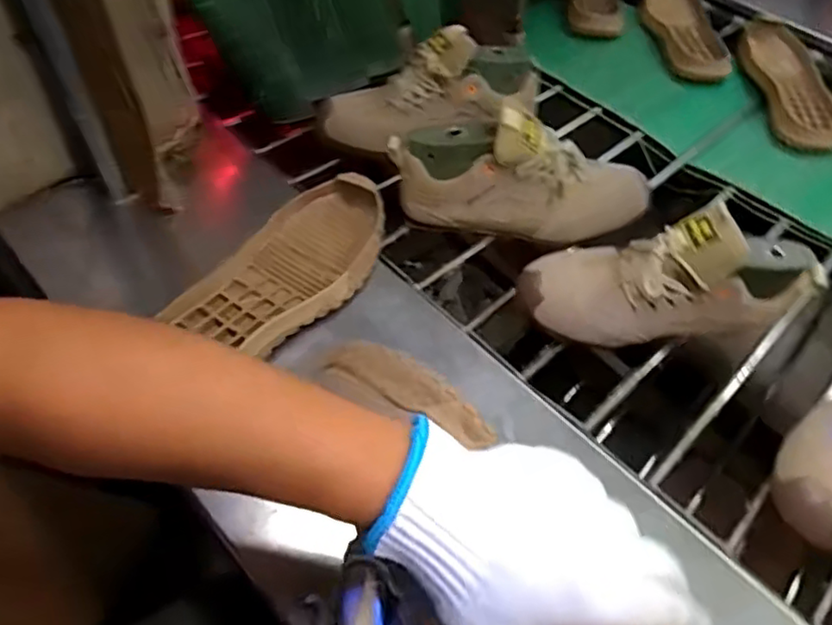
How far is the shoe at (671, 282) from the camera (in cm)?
58.6
